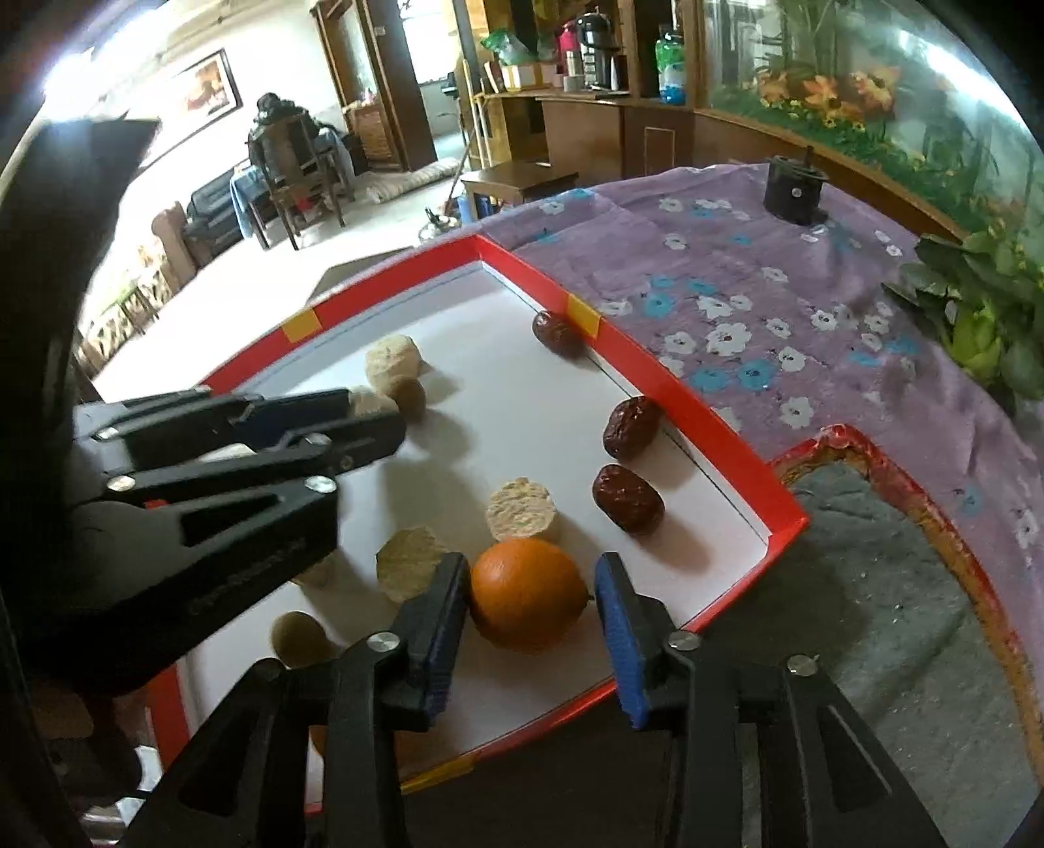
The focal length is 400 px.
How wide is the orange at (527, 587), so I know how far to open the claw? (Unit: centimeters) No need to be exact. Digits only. 3
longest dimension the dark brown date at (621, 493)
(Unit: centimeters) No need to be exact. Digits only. 3
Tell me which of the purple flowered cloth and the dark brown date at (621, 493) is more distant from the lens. purple flowered cloth
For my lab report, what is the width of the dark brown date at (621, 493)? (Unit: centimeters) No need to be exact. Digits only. 2
